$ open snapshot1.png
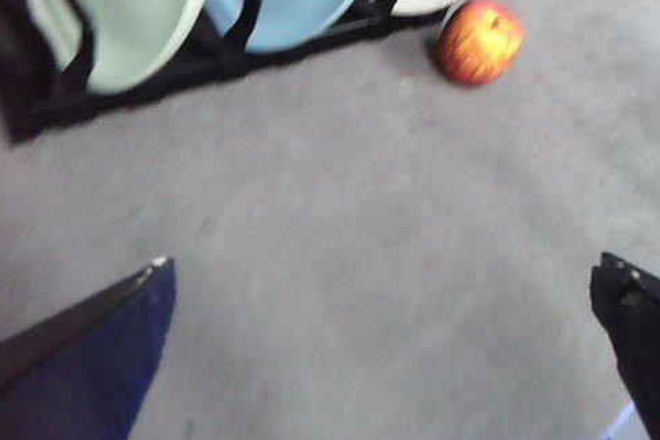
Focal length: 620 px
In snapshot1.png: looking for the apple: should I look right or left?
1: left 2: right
2
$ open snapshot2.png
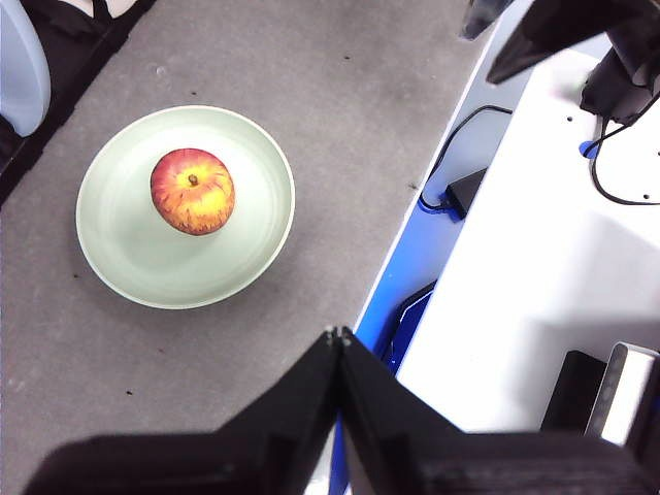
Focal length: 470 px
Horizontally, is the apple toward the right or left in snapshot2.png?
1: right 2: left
2
